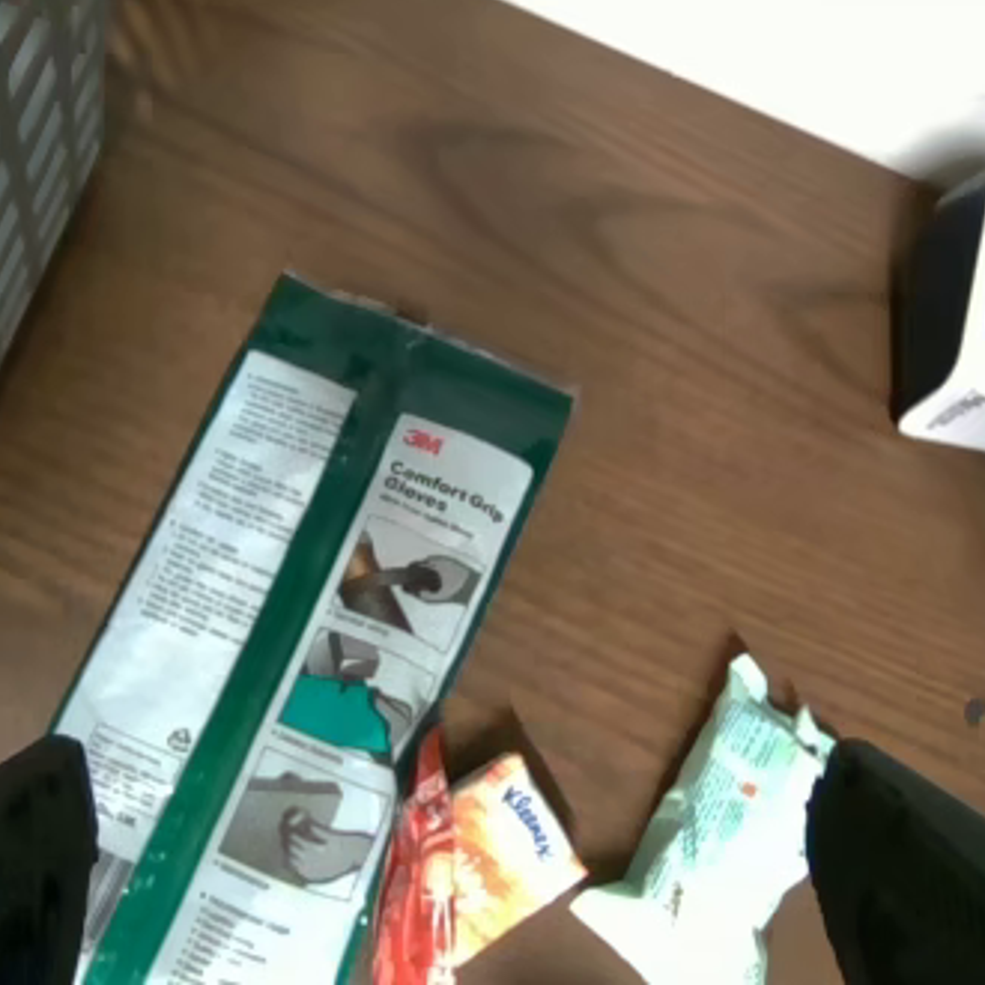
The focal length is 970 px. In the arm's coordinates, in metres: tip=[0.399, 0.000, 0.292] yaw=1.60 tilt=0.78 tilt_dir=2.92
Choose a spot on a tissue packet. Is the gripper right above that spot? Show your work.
Tissue packet: pixel (682, 914)
Spot straight below the gripper: (258, 755)
Gap right in the image ~ 0.159 m
Gap up in the image ~ -0.056 m
Image right, in the arm's axes = (cos(yaw), sin(yaw)) = (cos(1.60), sin(1.60)) = (-0.029, 1.000)
Image up, in the arm's axes = (-sin(yaw), cos(yaw)) = (-1.000, -0.029)
Move = gap right * image right + gap up * image up = 0.159 * (-0.029, 1.000) + (-0.056) * (-1.000, -0.029) = (0.051, 0.161) m
Goal = tip + move = (0.399, 0.000) + (0.051, 0.161) = (0.450, 0.161) m
Length of the move = sqrt(0.051**2 + 0.161**2) = 0.169 m
Lined up (within 0.02 m)? 0.169 >= 0.02, so no
